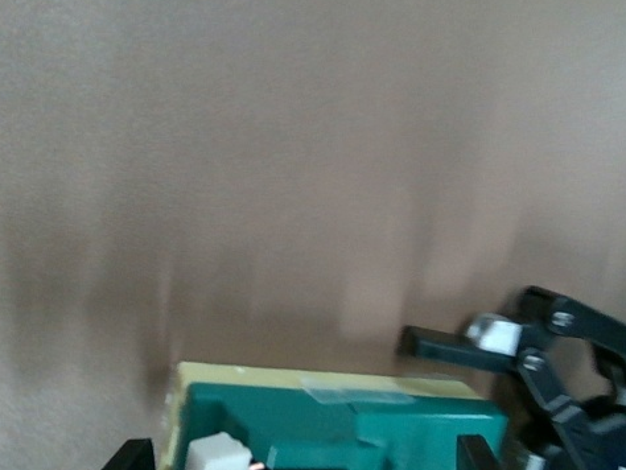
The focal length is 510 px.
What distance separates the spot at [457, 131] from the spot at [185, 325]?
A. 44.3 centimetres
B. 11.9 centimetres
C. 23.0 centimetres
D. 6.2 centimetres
B
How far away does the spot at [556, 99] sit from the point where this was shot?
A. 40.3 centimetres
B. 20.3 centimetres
B
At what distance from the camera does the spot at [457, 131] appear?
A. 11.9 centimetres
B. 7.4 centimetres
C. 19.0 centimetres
C
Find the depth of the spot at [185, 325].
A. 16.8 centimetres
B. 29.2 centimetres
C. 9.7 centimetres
A
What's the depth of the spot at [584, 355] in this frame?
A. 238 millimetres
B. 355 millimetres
A
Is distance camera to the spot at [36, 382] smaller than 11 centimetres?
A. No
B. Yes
A
